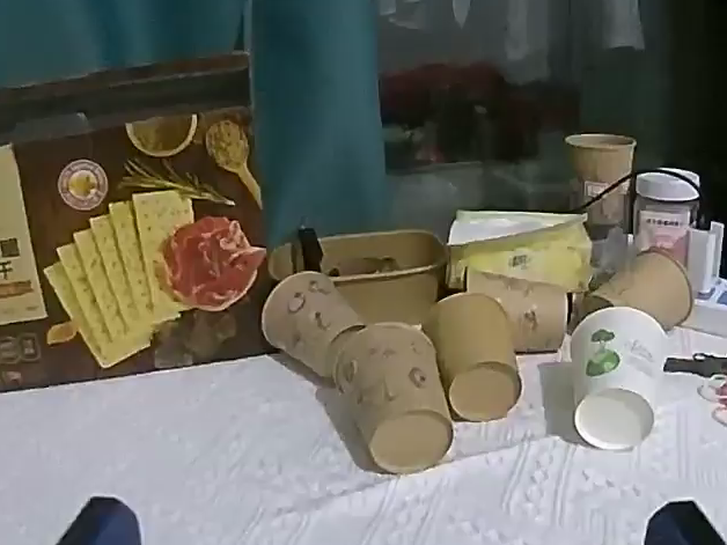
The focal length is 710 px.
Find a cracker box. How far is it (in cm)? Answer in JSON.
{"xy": [72, 230], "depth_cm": 54.4}
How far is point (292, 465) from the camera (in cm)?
47.2
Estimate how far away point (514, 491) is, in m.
0.432
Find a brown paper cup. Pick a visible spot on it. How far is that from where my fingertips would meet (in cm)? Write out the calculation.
Where the fingertips would meet: pixel (394, 504), depth: about 12.9 cm
Brown paper cup: pixel (309, 314), depth: about 57.0 cm
Ahead = object depth - fingertip depth = 57.0 - 12.9 = 44.1 cm
Right of the fingertips: about -6.5 cm
Down from the fingertips: about -3.2 cm
Straight-line distance = sqrt(ahead^2 + right^2 + down^2) = sqrt(44.1^2 + (-6.5)^2 + (-3.2)^2) = 44.7 cm
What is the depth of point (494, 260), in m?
0.615
